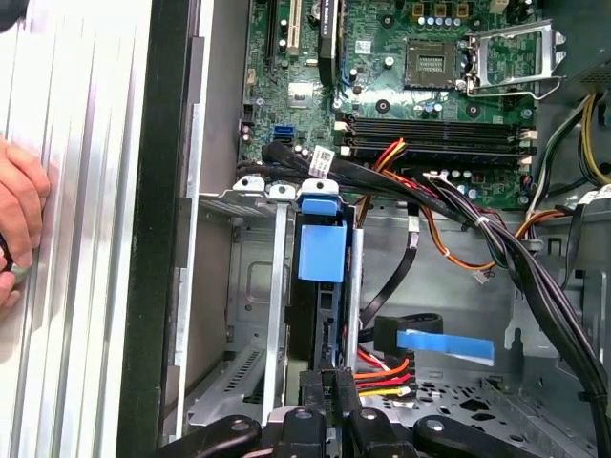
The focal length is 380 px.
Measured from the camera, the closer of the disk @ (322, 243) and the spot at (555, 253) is the disk @ (322, 243).
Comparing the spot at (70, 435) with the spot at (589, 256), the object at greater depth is the spot at (70, 435).
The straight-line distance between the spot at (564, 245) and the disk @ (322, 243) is 183 millimeters.
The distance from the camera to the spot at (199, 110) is 176 millimeters.
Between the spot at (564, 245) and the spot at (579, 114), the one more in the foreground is the spot at (564, 245).
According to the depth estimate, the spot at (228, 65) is 289 millimeters from the camera.
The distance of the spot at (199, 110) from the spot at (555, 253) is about 251 millimeters.
